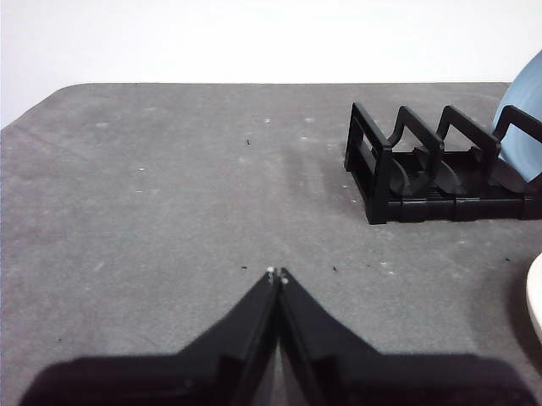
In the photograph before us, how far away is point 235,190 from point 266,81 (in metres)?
0.41

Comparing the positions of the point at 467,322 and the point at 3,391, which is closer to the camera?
the point at 3,391

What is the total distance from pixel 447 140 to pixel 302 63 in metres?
0.33

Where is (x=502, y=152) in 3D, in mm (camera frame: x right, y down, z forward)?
(258, -59, 443)

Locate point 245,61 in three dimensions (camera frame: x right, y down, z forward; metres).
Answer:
(-0.061, -0.270, 0.730)

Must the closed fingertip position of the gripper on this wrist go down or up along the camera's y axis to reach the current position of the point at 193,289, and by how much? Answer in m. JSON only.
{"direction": "down", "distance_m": 0.038}

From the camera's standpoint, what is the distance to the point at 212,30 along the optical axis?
69.8 cm

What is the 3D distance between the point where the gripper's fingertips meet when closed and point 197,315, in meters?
0.15

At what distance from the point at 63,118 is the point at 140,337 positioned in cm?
44.4

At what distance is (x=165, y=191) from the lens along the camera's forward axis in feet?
1.33

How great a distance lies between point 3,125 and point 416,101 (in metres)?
0.75

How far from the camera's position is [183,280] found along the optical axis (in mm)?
297

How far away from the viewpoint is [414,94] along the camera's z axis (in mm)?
699

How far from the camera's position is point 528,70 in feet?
1.46

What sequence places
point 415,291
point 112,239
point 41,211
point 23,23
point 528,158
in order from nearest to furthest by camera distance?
point 415,291 → point 112,239 → point 41,211 → point 528,158 → point 23,23

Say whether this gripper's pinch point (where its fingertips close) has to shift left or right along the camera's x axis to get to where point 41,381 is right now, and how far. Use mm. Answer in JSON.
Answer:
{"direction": "left", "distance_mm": 33}

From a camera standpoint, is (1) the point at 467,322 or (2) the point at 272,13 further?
(2) the point at 272,13

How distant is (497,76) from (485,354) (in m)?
0.71

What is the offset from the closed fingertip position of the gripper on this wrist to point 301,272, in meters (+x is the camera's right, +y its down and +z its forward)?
(0.019, 0.028, 0.174)

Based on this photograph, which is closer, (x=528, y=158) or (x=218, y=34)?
(x=528, y=158)

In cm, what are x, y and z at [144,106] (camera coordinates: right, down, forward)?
(-21.5, -15.7, 62.3)

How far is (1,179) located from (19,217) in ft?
0.30

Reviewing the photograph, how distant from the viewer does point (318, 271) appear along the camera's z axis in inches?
12.12

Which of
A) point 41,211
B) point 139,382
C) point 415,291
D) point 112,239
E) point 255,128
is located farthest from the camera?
point 255,128

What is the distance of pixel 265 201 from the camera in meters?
0.39

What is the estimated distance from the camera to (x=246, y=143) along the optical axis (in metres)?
0.51

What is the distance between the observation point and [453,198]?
0.37 metres
